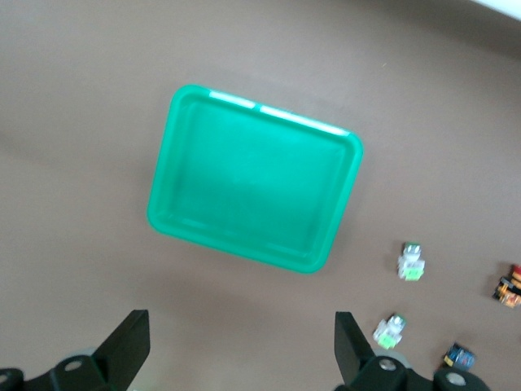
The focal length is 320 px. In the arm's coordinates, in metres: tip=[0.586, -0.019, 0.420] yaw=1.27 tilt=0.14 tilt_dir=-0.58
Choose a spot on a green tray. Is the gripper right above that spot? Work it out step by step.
Green tray: at (254, 179)
Going straight down, the gripper lands at: (266, 181)
Gap right in the image ~ -0.022 m
Gap up in the image ~ 0.003 m
Image right, in the arm's axes = (cos(yaw), sin(yaw)) = (cos(1.27), sin(1.27)) = (0.296, 0.955)
Image up, in the arm's axes = (-sin(yaw), cos(yaw)) = (-0.955, 0.296)
Move = gap right * image right + gap up * image up = -0.022 * (0.296, 0.955) + 0.003 * (-0.955, 0.296) = (-0.009, -0.020) m
Goal = tip + move = (0.586, -0.019) + (-0.009, -0.020) = (0.577, -0.039) m
Distance to move = sqrt((-0.009)**2 + (-0.020)**2) = 0.022 m
Lined up (within 0.02 m)? 0.022 >= 0.02, so no
